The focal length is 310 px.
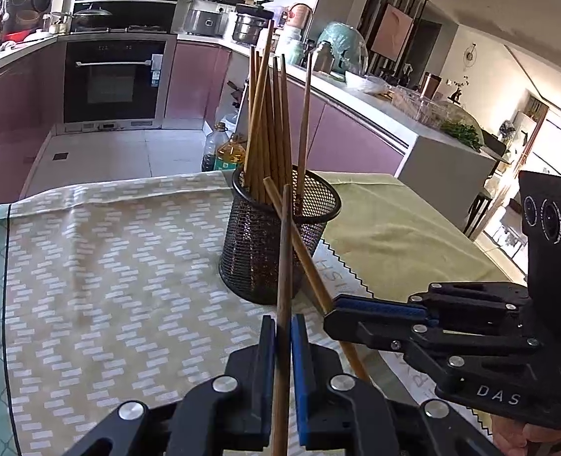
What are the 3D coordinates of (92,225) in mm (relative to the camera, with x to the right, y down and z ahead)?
(-188, -5, 265)

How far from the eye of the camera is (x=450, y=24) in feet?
10.871

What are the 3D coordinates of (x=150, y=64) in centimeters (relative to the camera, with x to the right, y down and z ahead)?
(-94.1, -121.2, 185.8)

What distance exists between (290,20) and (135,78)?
1.177m

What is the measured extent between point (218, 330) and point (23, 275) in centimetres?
18.7

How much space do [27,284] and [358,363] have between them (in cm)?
26.7

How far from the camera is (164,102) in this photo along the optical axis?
2.118 meters

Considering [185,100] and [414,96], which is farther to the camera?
[185,100]

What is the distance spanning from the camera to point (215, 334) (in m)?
0.225

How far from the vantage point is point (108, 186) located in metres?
0.303

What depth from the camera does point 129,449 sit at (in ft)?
0.159

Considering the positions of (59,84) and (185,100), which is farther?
(185,100)

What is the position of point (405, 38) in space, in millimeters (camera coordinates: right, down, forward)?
(1608, -2488, 3166)

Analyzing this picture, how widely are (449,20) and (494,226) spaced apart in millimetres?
3208

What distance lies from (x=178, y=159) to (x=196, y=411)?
205.0 centimetres

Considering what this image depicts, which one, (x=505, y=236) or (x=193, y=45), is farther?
(x=505, y=236)

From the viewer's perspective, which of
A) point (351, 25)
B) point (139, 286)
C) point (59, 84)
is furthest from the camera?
point (351, 25)

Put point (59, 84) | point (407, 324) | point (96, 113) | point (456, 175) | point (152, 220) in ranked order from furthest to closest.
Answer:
point (96, 113), point (59, 84), point (456, 175), point (152, 220), point (407, 324)

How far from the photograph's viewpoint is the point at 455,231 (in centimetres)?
49.1

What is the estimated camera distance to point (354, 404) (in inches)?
2.63

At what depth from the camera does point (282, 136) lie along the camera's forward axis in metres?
0.267

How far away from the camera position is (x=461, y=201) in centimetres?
106.3

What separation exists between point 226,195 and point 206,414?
322 millimetres
